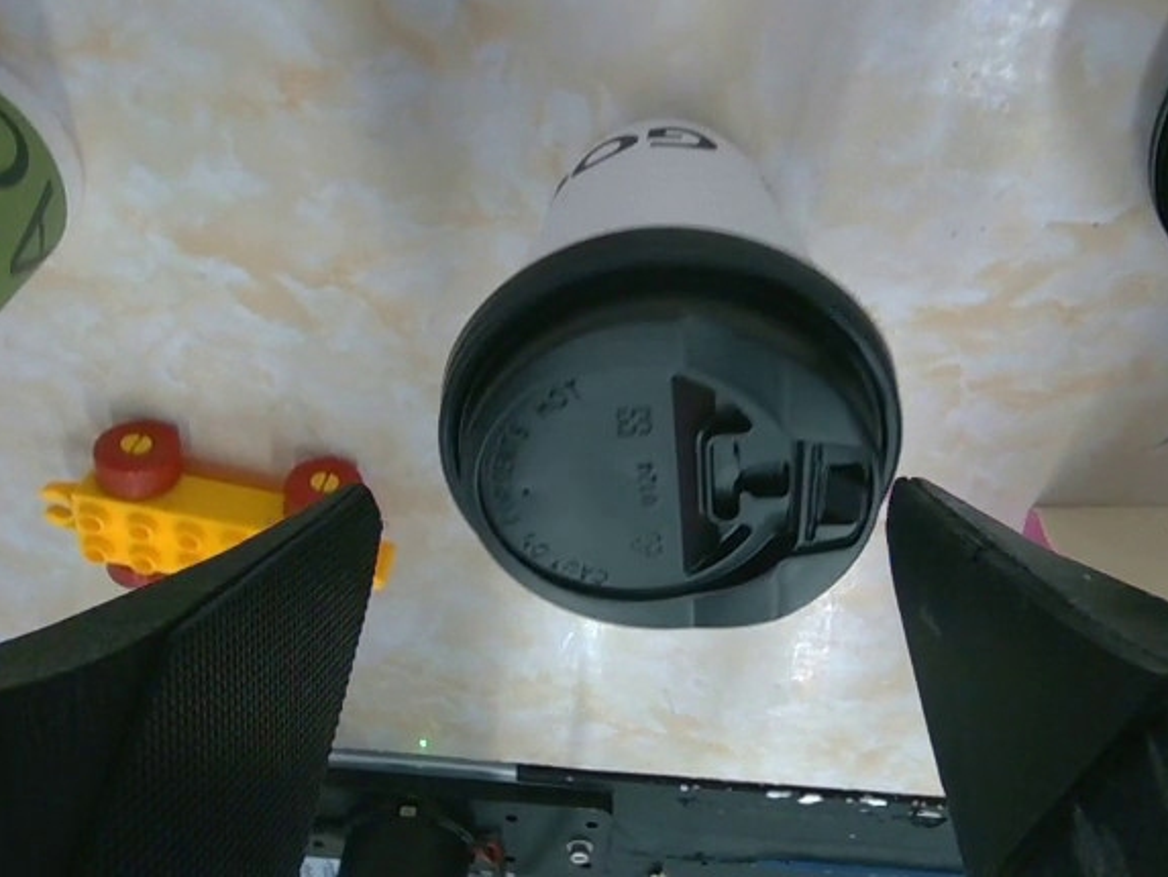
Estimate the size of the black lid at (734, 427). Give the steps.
Real size ~ 8.2 cm
Edge pixels: (441, 427), (897, 427)
Size in the image = 897 - 441 = 456 px
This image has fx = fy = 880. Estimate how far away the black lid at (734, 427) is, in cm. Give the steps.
Depth = focal length * real size / size in the image = 880 * 8.2 / 456 = 15.8 cm
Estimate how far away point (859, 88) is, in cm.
23.7
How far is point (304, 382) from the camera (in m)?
0.298
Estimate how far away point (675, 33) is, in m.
0.230
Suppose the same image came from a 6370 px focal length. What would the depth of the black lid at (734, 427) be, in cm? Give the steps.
Depth = focal length * real size / size in the image = 6370 * 8.2 / 456 = 114.5 cm
